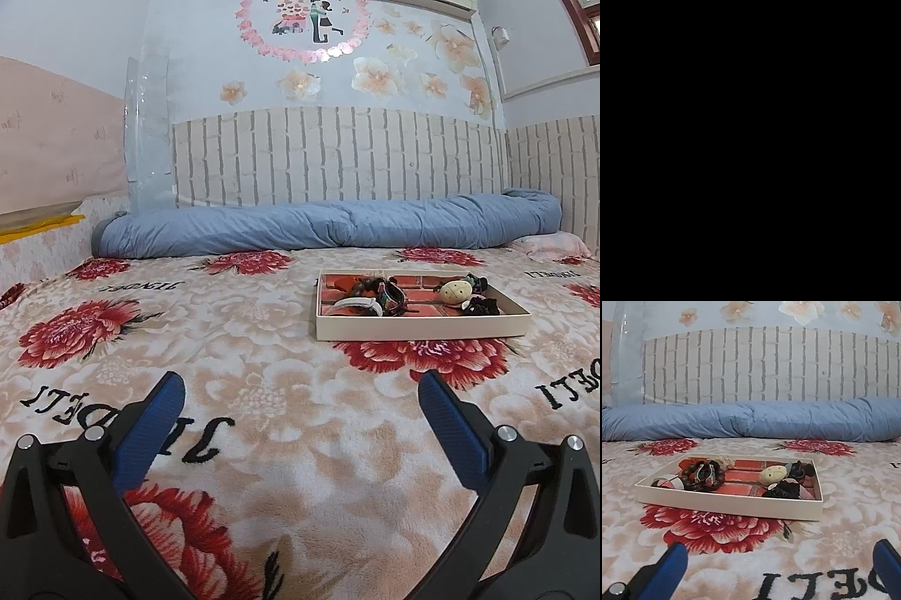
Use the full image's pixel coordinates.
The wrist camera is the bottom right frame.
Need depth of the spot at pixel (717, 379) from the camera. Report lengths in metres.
Around 1.346 metres.
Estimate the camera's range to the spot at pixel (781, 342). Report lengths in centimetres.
Around 125.9 centimetres.
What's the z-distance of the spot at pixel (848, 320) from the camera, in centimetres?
Around 117.3 centimetres.
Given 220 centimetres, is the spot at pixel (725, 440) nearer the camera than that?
Yes.
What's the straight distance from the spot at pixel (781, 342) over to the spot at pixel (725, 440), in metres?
Around 0.761 metres.
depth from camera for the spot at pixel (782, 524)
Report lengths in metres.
Around 0.324 metres.
